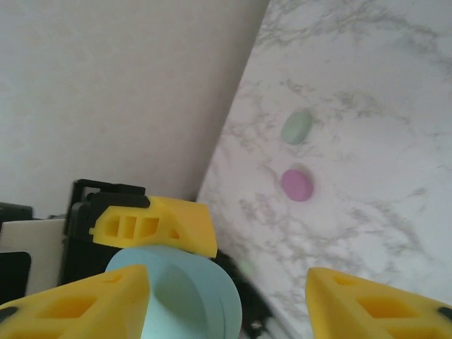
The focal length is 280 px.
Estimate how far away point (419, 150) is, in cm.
34.2
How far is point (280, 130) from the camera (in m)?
0.541
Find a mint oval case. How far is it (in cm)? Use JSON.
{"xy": [296, 127], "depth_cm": 47.7}
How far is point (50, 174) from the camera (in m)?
0.586
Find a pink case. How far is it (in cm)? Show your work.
Pixel: (298, 185)
Edge pixels: (281, 185), (313, 185)
Size in the image = 313 − 281 = 32 px
Real size ≈ 5.3 cm
Distance = focal length × real size ÷ size in the image = 280 × 5.3 ÷ 32 = 46.4 cm
